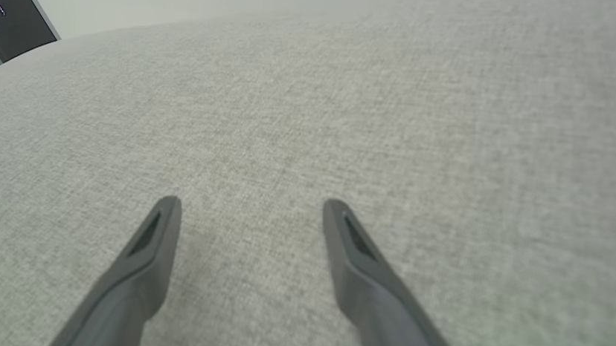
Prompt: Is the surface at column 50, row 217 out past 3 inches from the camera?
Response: yes

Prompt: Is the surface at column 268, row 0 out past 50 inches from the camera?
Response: no

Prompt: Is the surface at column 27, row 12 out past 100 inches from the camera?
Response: no

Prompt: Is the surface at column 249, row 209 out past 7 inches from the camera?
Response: no

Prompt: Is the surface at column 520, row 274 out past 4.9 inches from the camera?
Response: no

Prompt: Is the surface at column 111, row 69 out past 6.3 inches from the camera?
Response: yes

